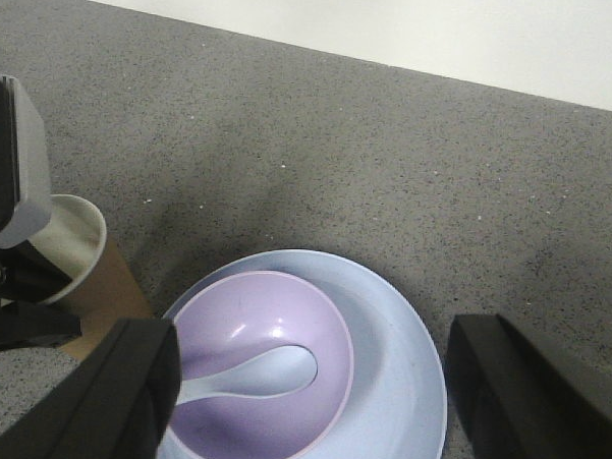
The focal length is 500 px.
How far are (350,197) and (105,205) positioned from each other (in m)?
0.241

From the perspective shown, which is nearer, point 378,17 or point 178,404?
point 178,404

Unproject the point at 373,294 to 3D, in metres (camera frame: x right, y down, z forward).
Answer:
(0.054, 0.052, 0.403)

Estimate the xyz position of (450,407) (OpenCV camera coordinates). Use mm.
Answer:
(103, 127, 362)

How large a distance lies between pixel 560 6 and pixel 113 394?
0.514 m

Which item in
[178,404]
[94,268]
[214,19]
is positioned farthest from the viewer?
[214,19]

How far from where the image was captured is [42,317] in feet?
0.896

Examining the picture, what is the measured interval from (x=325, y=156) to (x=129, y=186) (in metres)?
0.200

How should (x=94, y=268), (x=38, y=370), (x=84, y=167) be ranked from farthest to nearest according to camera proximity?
1. (x=84, y=167)
2. (x=38, y=370)
3. (x=94, y=268)

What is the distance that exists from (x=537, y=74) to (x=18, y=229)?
50.5 centimetres

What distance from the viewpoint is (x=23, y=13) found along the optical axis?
0.701 m

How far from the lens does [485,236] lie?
45.2 cm

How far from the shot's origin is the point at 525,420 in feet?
0.267

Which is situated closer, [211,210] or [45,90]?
[211,210]

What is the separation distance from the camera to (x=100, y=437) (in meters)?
0.075

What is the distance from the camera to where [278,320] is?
0.395 metres

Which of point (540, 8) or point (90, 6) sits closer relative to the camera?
point (540, 8)

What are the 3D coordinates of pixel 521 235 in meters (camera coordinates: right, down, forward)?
(0.193, 0.005, 0.450)

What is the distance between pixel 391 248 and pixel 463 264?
63 millimetres

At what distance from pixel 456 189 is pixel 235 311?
0.243 meters

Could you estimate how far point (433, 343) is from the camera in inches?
14.61

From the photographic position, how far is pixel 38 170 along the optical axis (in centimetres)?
21.6

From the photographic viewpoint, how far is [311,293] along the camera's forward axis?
369 millimetres
